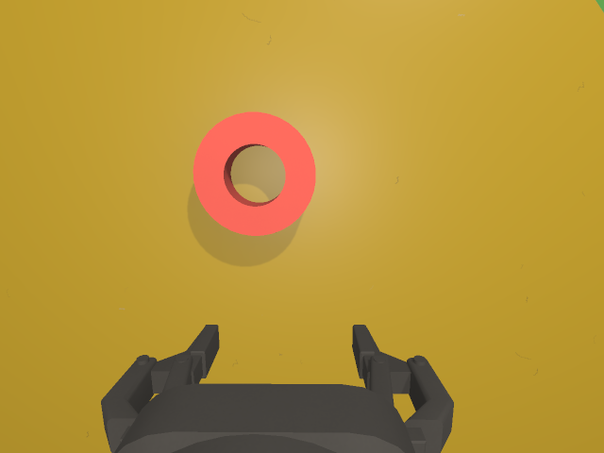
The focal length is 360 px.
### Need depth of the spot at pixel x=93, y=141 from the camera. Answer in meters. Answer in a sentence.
It's 0.200 m away.

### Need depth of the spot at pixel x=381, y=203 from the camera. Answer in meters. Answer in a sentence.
It's 0.206 m away.

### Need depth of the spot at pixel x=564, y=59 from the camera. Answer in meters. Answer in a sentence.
It's 0.192 m away.

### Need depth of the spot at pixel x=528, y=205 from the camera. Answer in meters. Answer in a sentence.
It's 0.206 m away.

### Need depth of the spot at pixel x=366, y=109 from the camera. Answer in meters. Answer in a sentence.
It's 0.197 m away.

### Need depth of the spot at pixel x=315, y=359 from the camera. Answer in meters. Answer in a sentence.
It's 0.223 m away.

